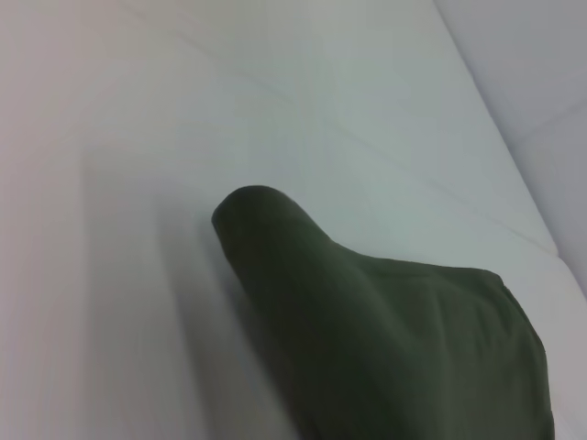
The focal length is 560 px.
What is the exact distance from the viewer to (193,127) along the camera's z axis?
0.29 metres

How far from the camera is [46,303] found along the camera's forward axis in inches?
7.05

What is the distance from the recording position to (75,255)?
0.645ft

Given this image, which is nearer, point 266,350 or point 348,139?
point 266,350

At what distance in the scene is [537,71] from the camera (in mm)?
871

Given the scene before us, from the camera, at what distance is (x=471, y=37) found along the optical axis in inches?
37.74

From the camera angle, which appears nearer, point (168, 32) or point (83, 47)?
point (83, 47)

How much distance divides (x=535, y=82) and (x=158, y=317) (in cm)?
82.8

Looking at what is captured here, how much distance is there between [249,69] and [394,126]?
20.3 cm

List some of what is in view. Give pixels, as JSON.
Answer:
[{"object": "shirt", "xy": [394, 340]}]

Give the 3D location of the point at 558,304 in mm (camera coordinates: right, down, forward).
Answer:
(308, 92, 641)

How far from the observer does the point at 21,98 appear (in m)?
0.22

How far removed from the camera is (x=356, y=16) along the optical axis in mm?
616

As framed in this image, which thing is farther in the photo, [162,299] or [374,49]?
[374,49]

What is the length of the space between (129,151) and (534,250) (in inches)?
22.76

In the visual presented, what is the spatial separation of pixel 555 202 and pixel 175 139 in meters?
0.70

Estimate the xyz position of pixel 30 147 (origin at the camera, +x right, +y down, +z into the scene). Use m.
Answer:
(-0.095, -0.028, 0.208)

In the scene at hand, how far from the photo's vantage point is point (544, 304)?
600mm
